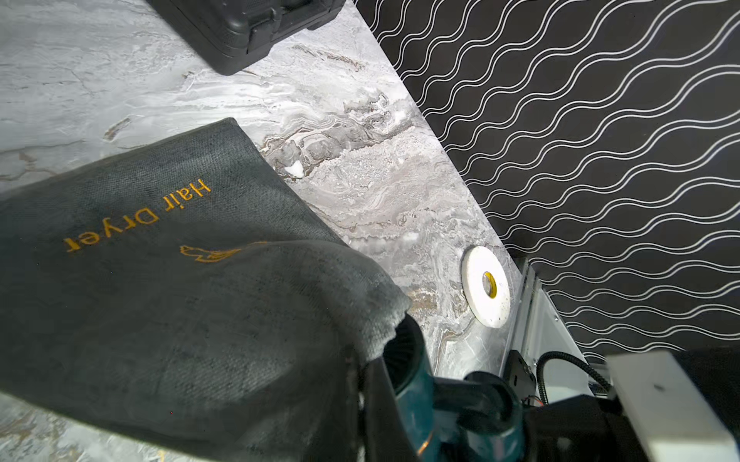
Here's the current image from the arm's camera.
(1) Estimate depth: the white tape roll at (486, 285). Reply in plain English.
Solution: About 17.1 inches.
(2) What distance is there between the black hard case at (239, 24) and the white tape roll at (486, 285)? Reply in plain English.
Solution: About 18.2 inches, straight-line.
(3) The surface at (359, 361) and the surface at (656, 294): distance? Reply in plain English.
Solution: roughly 24.5 inches
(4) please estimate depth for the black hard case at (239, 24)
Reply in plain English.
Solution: 8.9 inches or so.
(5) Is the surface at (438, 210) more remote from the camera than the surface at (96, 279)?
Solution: Yes
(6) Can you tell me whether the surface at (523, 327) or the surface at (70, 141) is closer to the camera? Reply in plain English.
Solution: The surface at (70, 141) is nearer.
